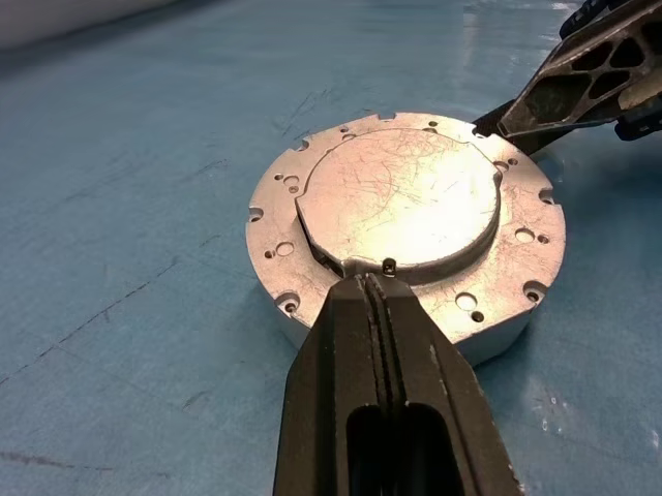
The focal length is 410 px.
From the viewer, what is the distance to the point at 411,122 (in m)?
0.150

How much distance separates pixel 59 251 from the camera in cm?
18.2

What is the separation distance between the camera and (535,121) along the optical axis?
14.7 centimetres

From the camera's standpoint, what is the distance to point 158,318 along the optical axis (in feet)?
0.489

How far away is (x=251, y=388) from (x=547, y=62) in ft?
0.489

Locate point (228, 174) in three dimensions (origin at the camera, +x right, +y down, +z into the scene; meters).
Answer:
(-0.056, -0.042, 0.222)

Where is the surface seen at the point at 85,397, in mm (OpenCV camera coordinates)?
(-78, 46, 127)

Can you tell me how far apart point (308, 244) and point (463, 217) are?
0.148ft

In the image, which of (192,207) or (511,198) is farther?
(192,207)

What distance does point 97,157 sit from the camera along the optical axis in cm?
24.6

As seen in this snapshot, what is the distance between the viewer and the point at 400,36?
1.265 ft

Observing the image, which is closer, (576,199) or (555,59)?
(555,59)

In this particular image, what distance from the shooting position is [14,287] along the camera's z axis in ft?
0.546

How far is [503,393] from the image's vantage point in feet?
0.390

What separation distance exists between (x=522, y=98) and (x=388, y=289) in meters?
0.104

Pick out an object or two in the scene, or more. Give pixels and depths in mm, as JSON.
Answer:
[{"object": "lid", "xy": [398, 197], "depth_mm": 121}]

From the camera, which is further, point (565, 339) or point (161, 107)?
point (161, 107)

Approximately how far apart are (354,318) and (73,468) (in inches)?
3.79
